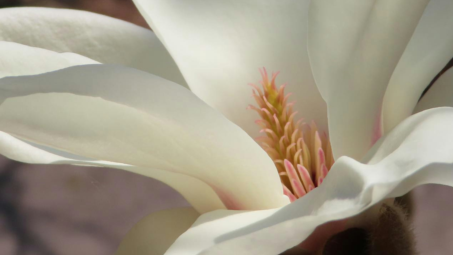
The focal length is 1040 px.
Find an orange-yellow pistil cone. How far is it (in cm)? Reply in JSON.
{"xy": [290, 140], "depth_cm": 23.5}
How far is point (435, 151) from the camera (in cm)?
17.6
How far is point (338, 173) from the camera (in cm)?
18.1
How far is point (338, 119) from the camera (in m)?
0.208
